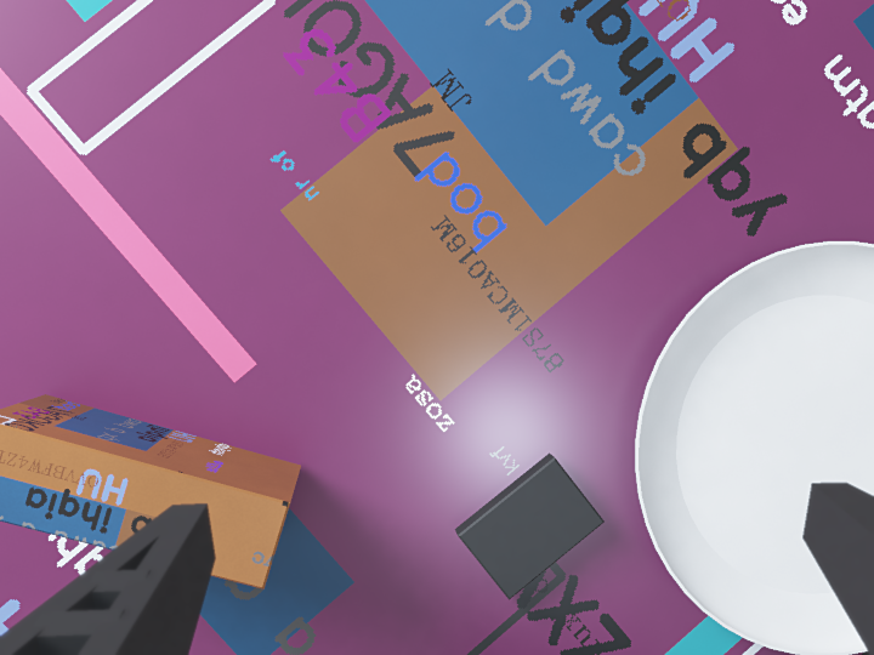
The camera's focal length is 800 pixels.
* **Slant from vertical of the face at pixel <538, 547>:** 90 degrees
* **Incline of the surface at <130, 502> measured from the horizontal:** 0 degrees
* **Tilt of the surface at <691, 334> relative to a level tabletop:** 26 degrees
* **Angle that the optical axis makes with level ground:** 83 degrees
